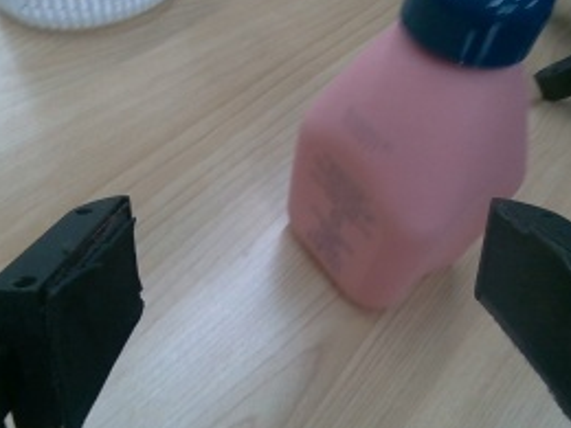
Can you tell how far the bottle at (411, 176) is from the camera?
148 mm.
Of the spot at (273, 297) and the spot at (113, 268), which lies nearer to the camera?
The spot at (113, 268).
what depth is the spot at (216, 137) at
262 mm.
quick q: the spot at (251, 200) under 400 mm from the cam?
Yes.
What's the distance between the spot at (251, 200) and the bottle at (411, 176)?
107 mm.
